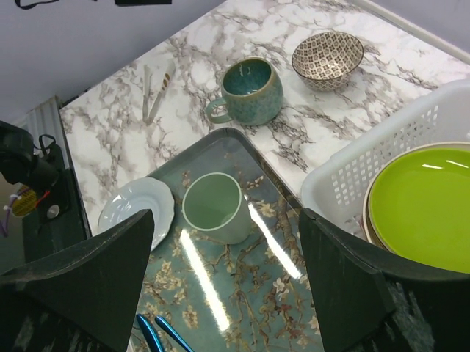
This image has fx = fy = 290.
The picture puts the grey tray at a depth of 39.8 cm.
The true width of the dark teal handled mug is 10.5 cm.
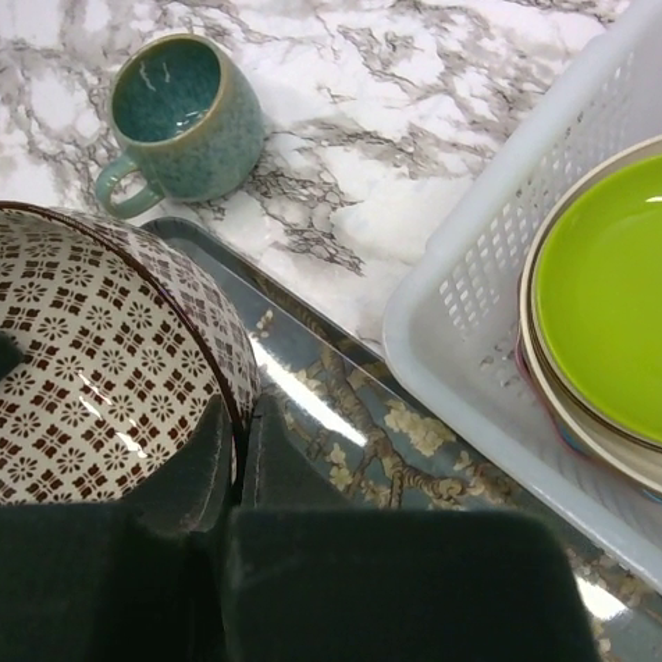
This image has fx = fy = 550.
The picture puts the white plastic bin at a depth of 29.6 cm.
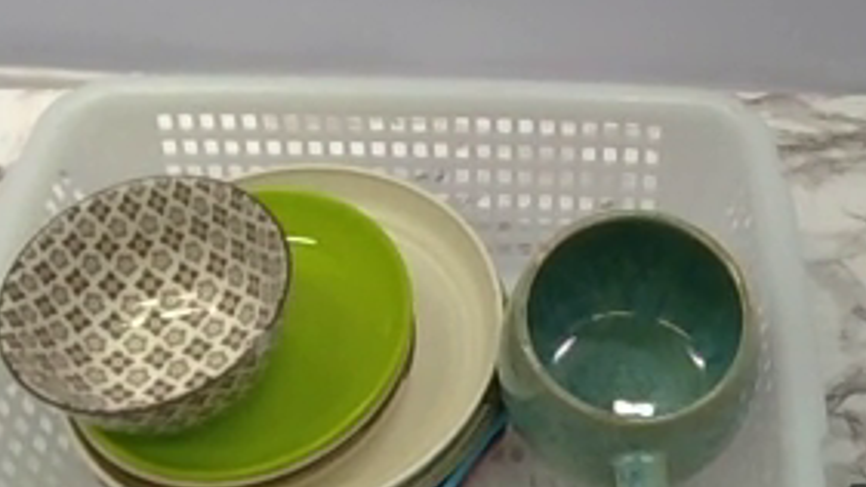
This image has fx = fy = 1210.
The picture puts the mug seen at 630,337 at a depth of 51.3 cm.
